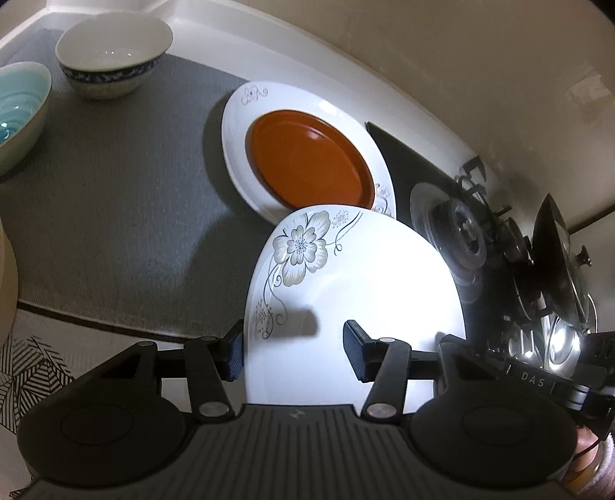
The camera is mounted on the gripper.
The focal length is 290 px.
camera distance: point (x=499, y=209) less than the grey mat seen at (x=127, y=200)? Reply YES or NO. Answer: NO
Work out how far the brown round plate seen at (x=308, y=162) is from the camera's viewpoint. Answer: 11.0 inches
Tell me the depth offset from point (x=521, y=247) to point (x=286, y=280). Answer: -13.4 inches
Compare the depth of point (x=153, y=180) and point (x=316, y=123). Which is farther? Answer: point (x=316, y=123)
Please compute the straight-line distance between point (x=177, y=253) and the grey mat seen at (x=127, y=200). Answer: 2.2 inches
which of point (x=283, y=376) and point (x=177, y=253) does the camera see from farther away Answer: point (x=177, y=253)
